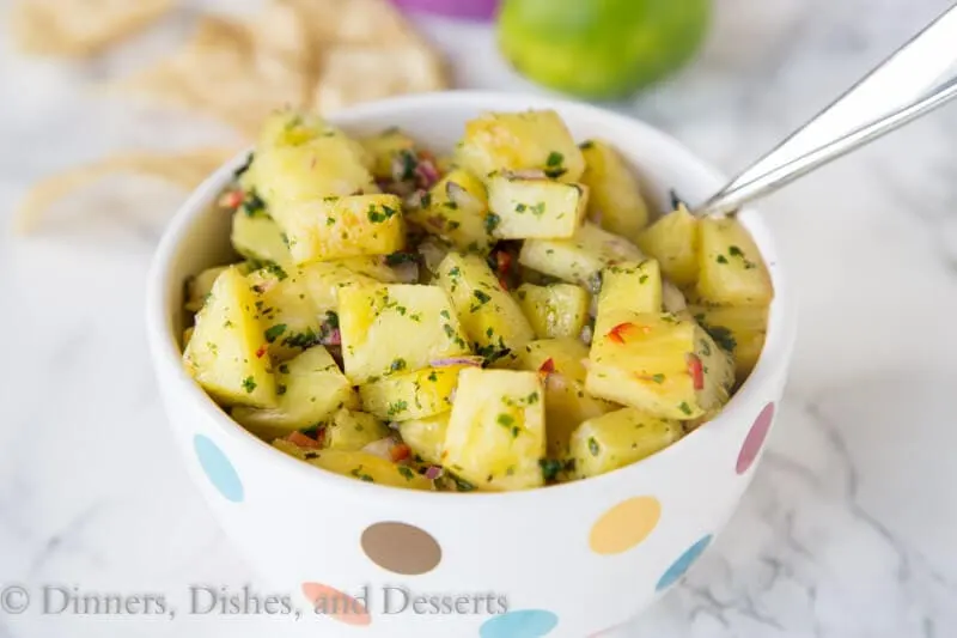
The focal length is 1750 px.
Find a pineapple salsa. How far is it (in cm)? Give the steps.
Location: (470, 307)
Edge pixels: (188, 287), (762, 326)
Size in pixels = √((762 - 188)² + (326 - 287)²) = 575 px
True size ≈ 11.4 cm
Distance = focal length · true size / size in pixels = 1750 · 11.4 / 575 = 34.7 cm
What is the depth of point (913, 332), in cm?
44.4
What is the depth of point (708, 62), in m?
0.562
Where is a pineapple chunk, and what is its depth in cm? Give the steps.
Location: (358, 466)
Edge pixels: (273, 445), (433, 485)
Size in pixels = √((433 - 273)² + (485 - 445)²) = 165 px
True size ≈ 3.0 cm
Distance = focal length · true size / size in pixels = 1750 · 3.0 / 165 = 31.8 cm
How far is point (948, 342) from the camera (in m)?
0.439
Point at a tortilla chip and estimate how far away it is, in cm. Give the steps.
Location: (123, 162)
Edge pixels: (16, 212), (238, 150)
Size in pixels = √((238 - 16)² + (212 - 150)²) = 230 px
True size ≈ 6.4 cm
Distance = focal length · true size / size in pixels = 1750 · 6.4 / 230 = 48.7 cm
